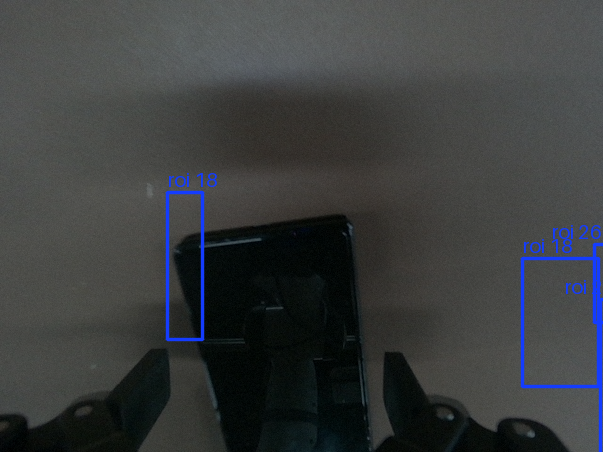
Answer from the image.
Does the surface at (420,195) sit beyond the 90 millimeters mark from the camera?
yep
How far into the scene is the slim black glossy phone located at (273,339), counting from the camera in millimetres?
about 155 millimeters
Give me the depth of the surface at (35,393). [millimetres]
about 172 millimeters
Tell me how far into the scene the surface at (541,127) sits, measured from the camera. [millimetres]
about 136 millimeters
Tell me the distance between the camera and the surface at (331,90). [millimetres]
about 130 millimeters
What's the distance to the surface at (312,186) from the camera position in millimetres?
about 142 millimeters
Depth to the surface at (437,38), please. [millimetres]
about 125 millimeters
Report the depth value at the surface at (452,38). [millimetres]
about 125 millimeters
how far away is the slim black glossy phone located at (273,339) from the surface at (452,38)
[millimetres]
about 134 millimeters
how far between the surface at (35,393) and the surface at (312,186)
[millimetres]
about 165 millimeters
